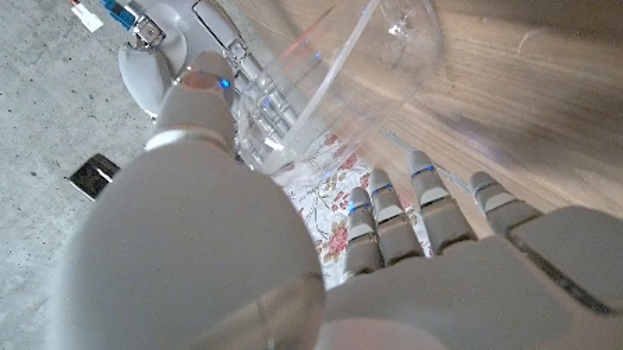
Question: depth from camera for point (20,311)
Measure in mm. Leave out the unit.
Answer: 916

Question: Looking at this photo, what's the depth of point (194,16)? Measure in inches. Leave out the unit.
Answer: 13.2

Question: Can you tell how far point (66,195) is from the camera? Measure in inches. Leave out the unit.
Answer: 32.6

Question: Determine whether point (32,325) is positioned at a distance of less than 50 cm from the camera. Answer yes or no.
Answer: no

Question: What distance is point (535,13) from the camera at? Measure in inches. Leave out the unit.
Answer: 4.1

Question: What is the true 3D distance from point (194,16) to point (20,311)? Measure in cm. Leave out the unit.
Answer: 101.5

